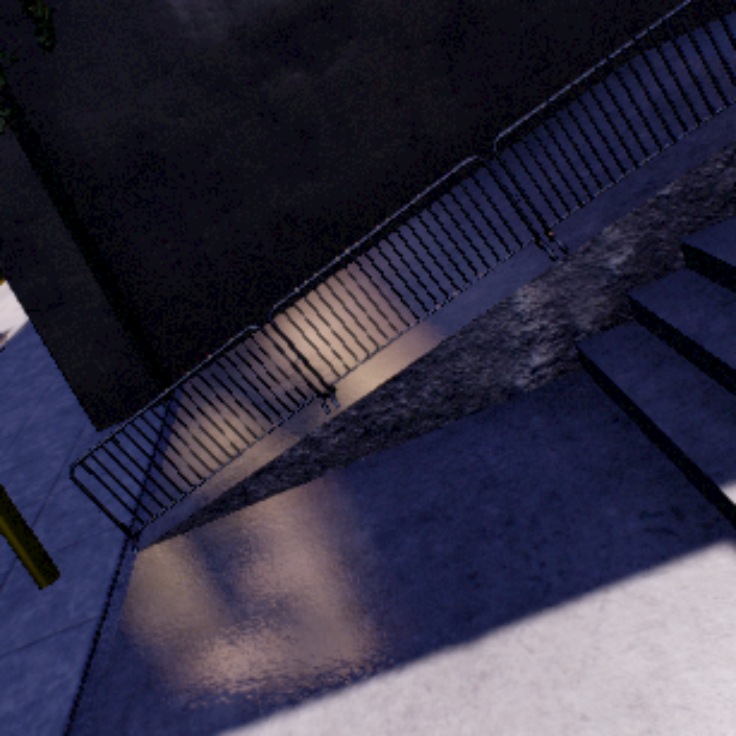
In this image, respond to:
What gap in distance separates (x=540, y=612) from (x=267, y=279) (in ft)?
19.5

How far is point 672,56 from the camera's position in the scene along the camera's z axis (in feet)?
26.2

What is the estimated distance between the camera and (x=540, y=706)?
385cm

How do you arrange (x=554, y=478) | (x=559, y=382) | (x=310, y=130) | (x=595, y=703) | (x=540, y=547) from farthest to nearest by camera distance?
(x=310, y=130) > (x=559, y=382) > (x=554, y=478) > (x=540, y=547) > (x=595, y=703)

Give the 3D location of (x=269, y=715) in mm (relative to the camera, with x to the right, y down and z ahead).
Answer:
(-564, 1928, 4436)

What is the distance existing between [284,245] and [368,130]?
66.4 inches

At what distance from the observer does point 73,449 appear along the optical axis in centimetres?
915

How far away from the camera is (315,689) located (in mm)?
4477

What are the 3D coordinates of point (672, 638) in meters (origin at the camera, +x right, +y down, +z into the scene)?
(1.45, 1.28, 3.89)

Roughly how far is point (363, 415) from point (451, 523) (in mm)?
1338

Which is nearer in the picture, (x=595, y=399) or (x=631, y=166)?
(x=595, y=399)

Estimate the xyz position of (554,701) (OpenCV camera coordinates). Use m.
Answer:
(0.88, 1.57, 3.84)

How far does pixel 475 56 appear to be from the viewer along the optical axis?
8565 millimetres

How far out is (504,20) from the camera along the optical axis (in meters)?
8.45

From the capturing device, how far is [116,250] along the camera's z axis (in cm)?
897

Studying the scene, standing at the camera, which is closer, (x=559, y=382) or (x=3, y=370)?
(x=559, y=382)

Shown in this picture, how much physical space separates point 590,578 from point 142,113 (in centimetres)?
682

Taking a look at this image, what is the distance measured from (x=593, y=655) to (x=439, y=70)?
6.67 meters

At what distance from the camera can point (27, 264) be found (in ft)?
27.6

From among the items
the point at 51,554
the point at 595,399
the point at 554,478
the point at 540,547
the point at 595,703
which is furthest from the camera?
the point at 51,554

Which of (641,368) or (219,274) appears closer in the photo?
(641,368)

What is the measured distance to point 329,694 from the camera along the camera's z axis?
441cm

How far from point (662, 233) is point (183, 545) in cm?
453
